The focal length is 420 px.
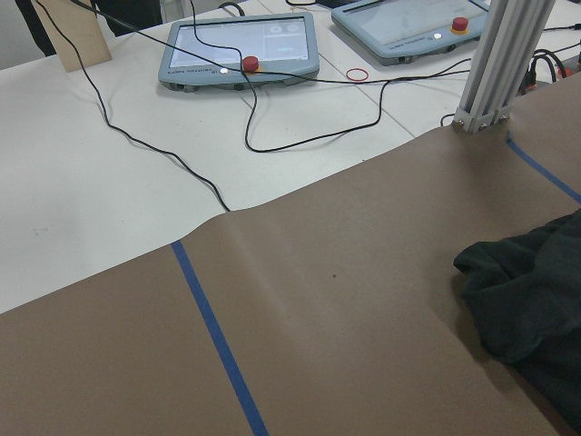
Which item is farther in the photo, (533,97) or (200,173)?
(200,173)

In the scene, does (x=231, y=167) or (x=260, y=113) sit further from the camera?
(x=260, y=113)

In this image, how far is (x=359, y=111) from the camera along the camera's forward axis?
73.2cm

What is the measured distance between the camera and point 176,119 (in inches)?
28.96

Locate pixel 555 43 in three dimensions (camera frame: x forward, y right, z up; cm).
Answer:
(81.8, 51.5, 34.6)

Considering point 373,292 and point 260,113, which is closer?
point 373,292

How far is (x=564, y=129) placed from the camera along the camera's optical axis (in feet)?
1.700

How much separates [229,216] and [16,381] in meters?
0.235

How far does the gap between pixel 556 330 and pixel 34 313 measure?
0.446m

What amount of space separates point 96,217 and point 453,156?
1.584ft

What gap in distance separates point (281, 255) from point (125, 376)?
6.82 inches

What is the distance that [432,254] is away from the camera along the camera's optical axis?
41.3 centimetres

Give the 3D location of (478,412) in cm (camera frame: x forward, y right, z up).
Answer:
(32.1, 14.3, -14.7)

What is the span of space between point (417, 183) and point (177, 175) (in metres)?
0.361

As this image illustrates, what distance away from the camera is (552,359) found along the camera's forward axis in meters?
0.335

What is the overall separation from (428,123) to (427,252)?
14.24 inches

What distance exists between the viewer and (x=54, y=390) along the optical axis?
345 millimetres

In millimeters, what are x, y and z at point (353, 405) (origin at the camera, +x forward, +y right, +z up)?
(327, 49, -143)

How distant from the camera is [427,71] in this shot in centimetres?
79.7

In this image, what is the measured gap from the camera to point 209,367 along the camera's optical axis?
13.83 inches

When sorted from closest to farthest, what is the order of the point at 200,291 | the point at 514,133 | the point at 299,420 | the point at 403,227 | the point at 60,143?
1. the point at 299,420
2. the point at 200,291
3. the point at 403,227
4. the point at 514,133
5. the point at 60,143

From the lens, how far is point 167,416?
32.9 cm

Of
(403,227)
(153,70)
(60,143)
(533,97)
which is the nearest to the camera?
(403,227)
